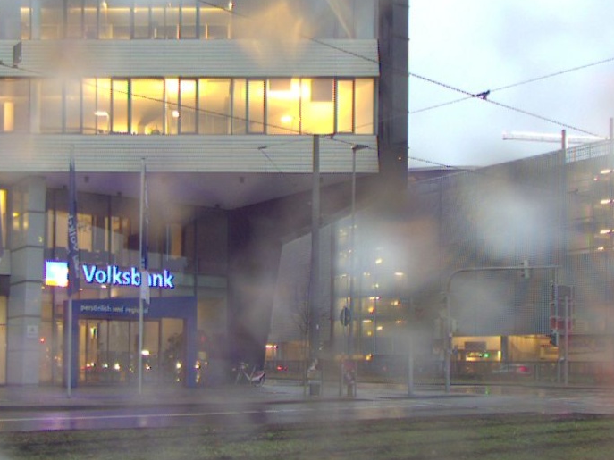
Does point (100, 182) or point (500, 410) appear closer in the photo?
point (500, 410)

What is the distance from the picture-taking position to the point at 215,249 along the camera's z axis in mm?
44388

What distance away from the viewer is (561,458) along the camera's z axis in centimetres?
1189

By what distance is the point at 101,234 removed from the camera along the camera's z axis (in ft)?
164

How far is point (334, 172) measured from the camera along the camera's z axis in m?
36.9

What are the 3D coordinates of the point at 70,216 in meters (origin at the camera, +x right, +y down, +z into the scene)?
(-6.80, -0.40, 24.79)

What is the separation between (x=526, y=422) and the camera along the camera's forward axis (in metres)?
18.6

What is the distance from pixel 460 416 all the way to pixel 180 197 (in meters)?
24.6

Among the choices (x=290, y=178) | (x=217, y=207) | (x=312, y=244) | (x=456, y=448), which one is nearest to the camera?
(x=456, y=448)

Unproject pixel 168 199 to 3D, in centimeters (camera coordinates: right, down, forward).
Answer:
(-669, -139, 4212)

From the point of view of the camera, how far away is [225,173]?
36.6m

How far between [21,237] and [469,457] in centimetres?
2695

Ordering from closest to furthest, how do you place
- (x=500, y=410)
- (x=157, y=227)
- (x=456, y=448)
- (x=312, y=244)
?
1. (x=456, y=448)
2. (x=500, y=410)
3. (x=312, y=244)
4. (x=157, y=227)

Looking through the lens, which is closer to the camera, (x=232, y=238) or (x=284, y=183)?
(x=284, y=183)

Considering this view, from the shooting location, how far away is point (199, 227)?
45721mm

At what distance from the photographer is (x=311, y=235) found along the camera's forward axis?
3175 centimetres

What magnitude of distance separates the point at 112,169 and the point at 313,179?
8.66 metres

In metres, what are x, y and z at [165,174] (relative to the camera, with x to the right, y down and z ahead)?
(-5.93, -2.22, 36.67)

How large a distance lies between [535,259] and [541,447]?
31.3 m

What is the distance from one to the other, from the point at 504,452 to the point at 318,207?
19953 millimetres

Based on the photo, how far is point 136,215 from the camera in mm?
26636

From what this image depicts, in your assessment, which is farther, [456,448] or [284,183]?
[284,183]

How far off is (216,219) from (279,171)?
9.12m
